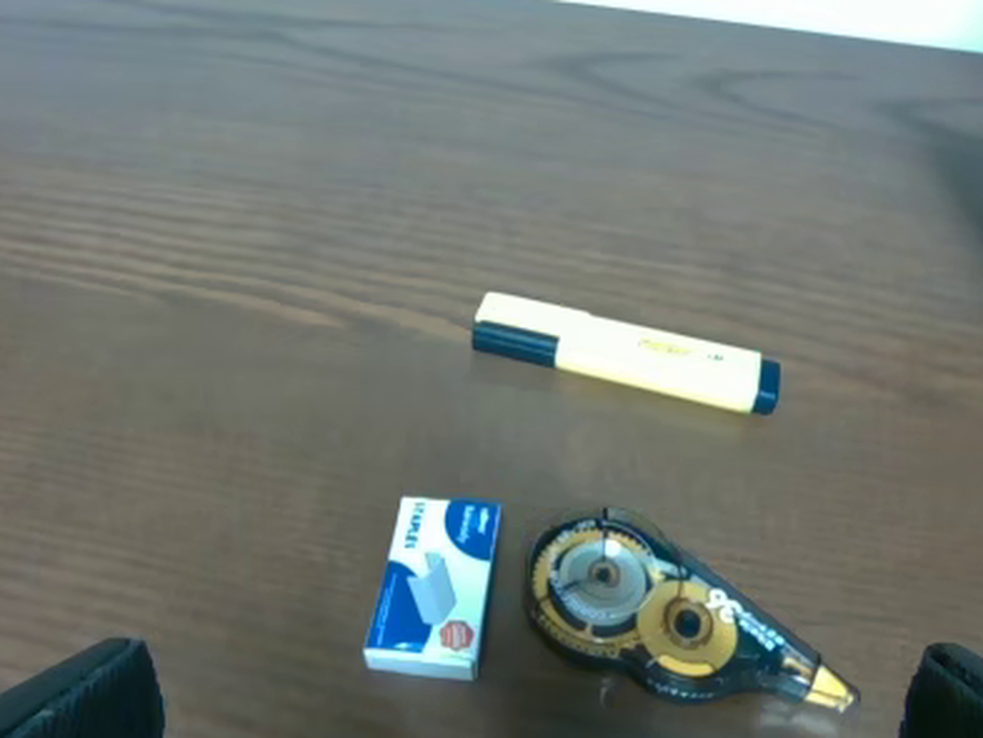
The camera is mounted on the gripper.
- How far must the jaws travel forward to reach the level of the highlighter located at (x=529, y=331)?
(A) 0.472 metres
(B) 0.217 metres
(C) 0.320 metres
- (B) 0.217 metres
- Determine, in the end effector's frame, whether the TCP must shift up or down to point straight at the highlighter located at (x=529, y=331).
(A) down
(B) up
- (A) down
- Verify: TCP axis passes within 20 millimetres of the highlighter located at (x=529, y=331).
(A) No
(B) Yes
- (A) No
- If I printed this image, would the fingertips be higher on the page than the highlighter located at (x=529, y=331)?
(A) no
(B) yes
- (A) no
